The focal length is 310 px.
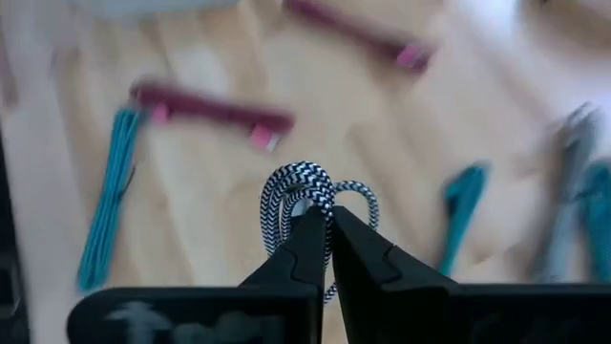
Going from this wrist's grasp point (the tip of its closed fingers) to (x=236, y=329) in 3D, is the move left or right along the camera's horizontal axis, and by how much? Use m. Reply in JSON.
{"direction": "left", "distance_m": 0.018}

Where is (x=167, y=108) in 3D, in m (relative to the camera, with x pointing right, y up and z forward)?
(-0.134, 0.061, 0.305)

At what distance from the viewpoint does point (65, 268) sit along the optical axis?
0.896ft

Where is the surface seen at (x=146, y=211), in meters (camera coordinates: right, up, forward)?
(-0.144, -0.038, 0.284)

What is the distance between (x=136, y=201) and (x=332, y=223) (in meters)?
0.252

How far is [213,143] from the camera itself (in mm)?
300

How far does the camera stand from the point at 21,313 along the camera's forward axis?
259 mm

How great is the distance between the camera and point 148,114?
30.6 centimetres

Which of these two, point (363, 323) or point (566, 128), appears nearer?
point (363, 323)

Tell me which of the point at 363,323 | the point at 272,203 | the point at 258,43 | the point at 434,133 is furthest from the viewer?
the point at 258,43

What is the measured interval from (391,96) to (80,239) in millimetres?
320

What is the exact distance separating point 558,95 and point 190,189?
36.1 centimetres

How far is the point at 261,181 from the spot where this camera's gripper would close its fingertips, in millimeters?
184

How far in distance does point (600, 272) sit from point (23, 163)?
524 mm

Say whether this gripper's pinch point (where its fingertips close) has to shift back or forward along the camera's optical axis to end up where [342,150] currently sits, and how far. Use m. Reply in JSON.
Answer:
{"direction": "forward", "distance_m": 0.181}

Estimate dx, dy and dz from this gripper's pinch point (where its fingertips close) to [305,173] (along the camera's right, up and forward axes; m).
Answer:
(-0.010, 0.017, 0.005)

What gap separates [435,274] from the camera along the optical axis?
0.064 metres

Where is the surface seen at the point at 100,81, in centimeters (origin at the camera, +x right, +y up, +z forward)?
(-21.6, 9.4, 32.8)

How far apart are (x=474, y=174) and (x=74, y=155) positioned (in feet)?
1.230

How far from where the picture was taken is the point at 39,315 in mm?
263

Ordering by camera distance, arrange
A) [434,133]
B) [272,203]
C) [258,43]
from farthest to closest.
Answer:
[258,43], [434,133], [272,203]

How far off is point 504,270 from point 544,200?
0.073 metres

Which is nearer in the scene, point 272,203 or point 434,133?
point 272,203

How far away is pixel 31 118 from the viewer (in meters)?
0.319

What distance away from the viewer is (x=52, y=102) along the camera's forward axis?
0.324 m

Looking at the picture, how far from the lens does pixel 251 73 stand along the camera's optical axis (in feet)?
1.052
